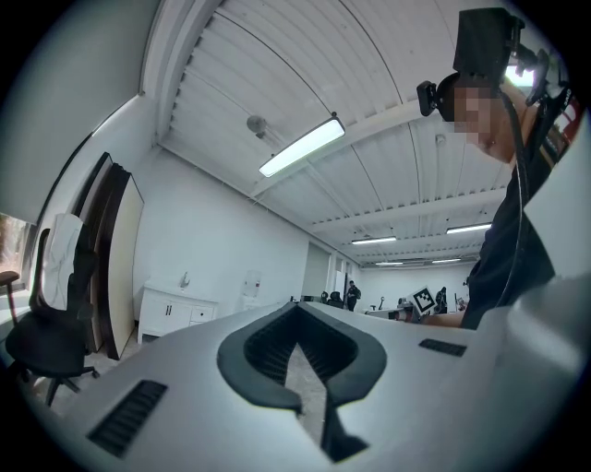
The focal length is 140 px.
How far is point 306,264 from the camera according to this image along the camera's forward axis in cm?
416.0

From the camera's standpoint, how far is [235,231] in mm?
2598

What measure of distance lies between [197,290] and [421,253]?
6567 millimetres

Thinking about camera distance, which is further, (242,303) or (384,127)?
(242,303)

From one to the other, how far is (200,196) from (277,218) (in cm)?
181.0

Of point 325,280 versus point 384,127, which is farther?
point 325,280

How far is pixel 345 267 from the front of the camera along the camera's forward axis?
543.9cm

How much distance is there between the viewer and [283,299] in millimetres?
3233

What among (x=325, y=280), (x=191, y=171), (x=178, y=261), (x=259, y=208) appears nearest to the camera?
(x=178, y=261)

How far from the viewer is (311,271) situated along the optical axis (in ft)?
14.213

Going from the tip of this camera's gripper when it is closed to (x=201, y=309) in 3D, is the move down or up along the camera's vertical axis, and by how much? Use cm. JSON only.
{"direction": "down", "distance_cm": 96.1}

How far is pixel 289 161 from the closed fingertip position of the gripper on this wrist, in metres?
1.732

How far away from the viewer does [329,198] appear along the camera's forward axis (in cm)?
275.4

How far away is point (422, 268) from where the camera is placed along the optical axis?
3.929 meters

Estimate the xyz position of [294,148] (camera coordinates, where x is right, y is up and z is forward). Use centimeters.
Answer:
(-2.2, 94.7, 137.1)

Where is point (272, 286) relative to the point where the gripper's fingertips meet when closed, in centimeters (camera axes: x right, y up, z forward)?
(-54.1, -111.7, 294.3)

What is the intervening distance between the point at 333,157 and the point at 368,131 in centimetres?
68.3

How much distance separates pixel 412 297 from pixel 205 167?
2992mm

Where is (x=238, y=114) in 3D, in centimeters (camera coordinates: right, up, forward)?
(-72.7, 153.4, 135.6)

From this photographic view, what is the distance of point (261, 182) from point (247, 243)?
1.253 metres

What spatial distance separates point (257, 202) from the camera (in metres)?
2.974

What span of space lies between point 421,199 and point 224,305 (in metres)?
4.195

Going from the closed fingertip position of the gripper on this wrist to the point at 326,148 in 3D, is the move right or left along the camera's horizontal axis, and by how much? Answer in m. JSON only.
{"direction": "right", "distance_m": 0.357}

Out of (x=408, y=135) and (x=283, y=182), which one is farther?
(x=283, y=182)

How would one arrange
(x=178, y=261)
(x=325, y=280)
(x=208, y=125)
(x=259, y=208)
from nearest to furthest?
1. (x=208, y=125)
2. (x=178, y=261)
3. (x=259, y=208)
4. (x=325, y=280)

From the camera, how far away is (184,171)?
1.952 metres

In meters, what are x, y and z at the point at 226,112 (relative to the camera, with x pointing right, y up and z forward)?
(-0.889, 1.576, 1.324)
